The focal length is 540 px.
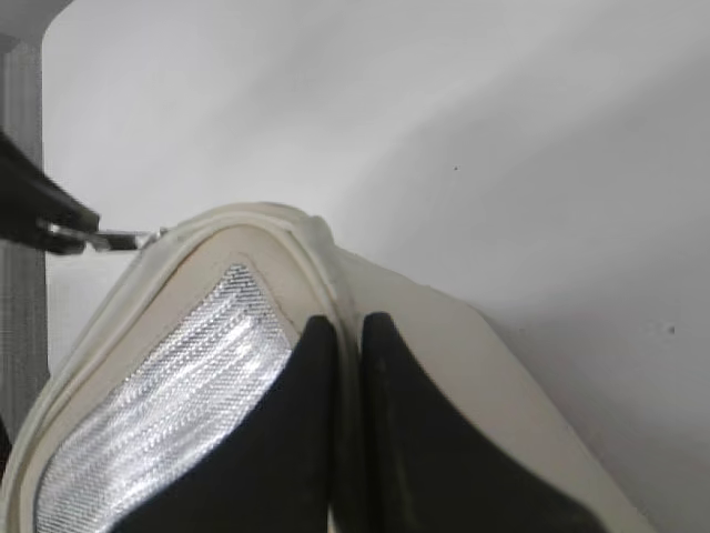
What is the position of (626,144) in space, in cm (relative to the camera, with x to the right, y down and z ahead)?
(11.3, -4.3, 23.1)

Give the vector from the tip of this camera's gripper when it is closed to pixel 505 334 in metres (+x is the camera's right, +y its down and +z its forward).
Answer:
(0.066, 0.013, 0.116)

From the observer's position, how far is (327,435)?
80 mm

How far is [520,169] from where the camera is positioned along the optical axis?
9.96 inches

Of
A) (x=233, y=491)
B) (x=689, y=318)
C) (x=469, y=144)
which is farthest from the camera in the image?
(x=469, y=144)

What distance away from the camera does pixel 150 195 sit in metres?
0.402

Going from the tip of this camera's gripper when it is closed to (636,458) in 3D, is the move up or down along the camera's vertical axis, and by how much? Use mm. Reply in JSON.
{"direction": "down", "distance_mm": 52}

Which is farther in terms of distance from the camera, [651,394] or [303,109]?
[303,109]

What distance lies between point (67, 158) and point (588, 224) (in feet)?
1.440

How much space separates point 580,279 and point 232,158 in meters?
0.235

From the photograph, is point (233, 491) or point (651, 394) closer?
point (233, 491)

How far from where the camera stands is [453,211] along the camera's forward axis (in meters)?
0.266

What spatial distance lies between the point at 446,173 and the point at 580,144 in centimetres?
6.3

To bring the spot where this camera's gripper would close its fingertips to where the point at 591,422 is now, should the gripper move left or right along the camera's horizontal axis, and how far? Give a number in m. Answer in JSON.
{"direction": "right", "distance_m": 0.091}

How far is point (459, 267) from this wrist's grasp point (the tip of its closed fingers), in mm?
144

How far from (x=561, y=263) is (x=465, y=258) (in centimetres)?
4.3

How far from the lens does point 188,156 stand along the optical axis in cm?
39.1

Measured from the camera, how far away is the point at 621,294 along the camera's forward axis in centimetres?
21.6

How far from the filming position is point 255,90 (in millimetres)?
371

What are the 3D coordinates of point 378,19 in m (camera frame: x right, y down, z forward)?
(0.013, -0.136, 0.327)

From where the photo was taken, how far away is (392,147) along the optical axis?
0.972 ft

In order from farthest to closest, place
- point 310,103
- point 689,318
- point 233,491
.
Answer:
point 310,103, point 689,318, point 233,491

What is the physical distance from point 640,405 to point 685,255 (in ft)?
0.193

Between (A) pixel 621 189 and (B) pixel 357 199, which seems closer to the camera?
(A) pixel 621 189

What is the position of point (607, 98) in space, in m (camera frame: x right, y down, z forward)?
(0.109, -0.065, 0.240)

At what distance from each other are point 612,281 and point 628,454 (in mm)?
65

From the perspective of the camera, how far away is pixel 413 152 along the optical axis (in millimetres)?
288
